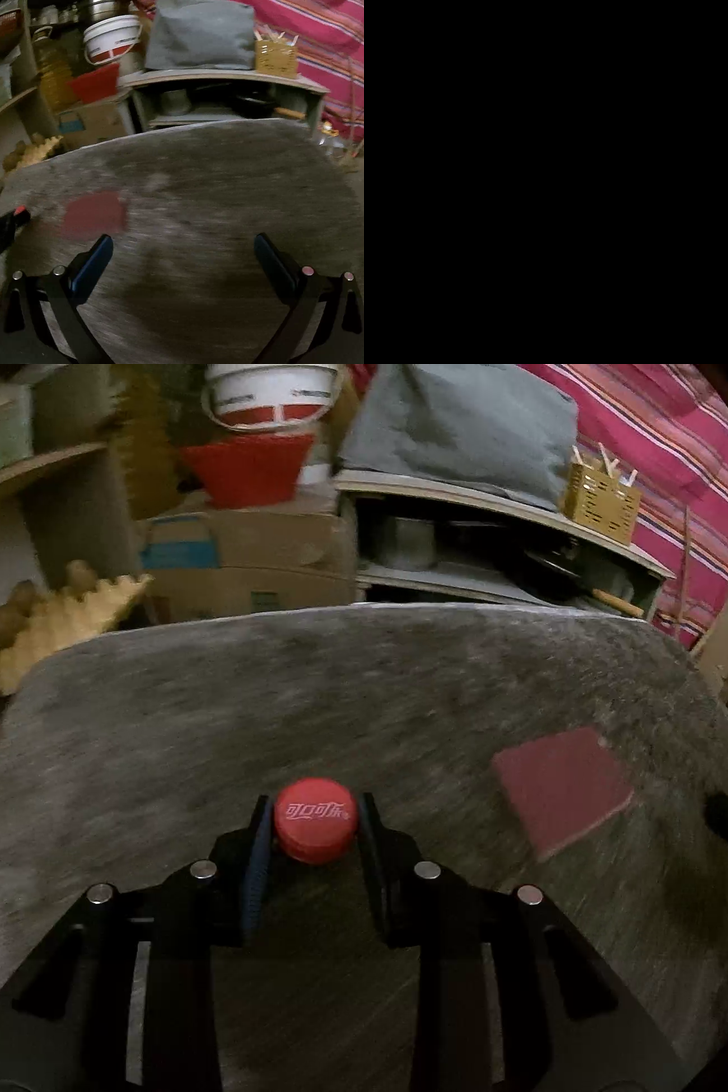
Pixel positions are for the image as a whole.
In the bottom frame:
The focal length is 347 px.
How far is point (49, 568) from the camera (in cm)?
49.1
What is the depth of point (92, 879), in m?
0.12
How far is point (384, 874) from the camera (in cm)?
7.5
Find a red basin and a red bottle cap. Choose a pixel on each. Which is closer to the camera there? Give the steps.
Red basin: pixel (252, 470), depth ≈ 44.3 cm
Red bottle cap: pixel (314, 819), depth ≈ 11.2 cm
Depths: 11.2 < 44.3
Closer to the camera: red bottle cap
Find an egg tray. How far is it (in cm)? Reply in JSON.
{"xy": [55, 633], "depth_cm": 39.7}
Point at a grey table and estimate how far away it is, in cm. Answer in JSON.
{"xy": [257, 699], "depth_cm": 18.9}
